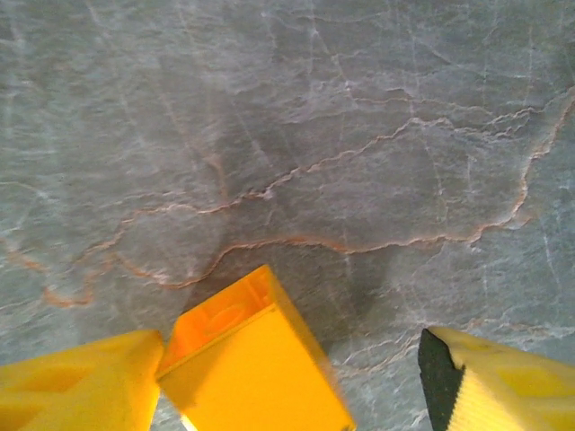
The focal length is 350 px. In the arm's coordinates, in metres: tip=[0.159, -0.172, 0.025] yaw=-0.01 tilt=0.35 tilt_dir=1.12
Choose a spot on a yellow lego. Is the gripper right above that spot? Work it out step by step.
Yellow lego: at (252, 368)
Where the gripper would land: (287, 347)
Error right in the image ≈ -0.010 m
Error up in the image ≈ 0.003 m
Image right, in the arm's axes = (cos(yaw), sin(yaw)) = (cos(-0.01), sin(-0.01)) = (1.000, -0.010)
Image up, in the arm's axes = (-sin(yaw), cos(yaw)) = (0.010, 1.000)
Move = error right × image right + error up × image up = -0.010 × (1.000, -0.010) + 0.003 × (0.010, 1.000) = (-0.010, 0.003) m
Target = tip + move = (0.159, -0.172) + (-0.010, 0.003) = (0.149, -0.169) m
Distance to move = √((-0.010)² + 0.003²) = 0.010 m
Lined up (within 0.02 m)? 0.010 < 0.02, so yes
